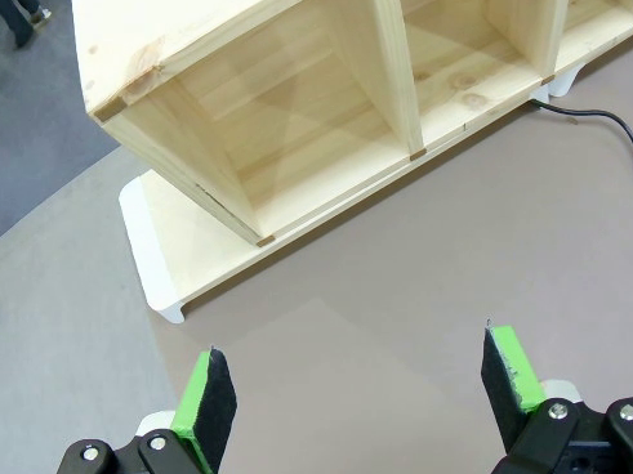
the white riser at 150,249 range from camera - 56 cm
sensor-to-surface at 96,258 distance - 172 cm
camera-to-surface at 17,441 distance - 158 cm
